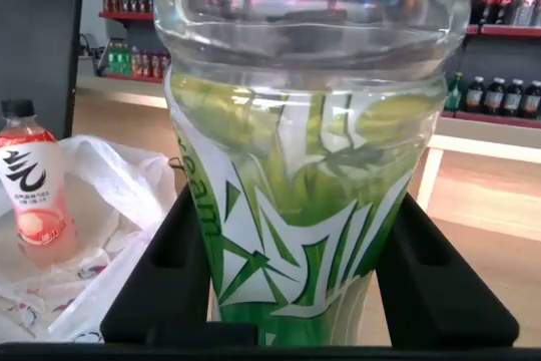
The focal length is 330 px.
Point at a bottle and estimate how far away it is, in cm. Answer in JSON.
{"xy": [25, 154], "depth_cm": 36.3}
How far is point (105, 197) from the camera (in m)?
0.435
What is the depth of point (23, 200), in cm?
38.1
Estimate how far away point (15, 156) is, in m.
0.359
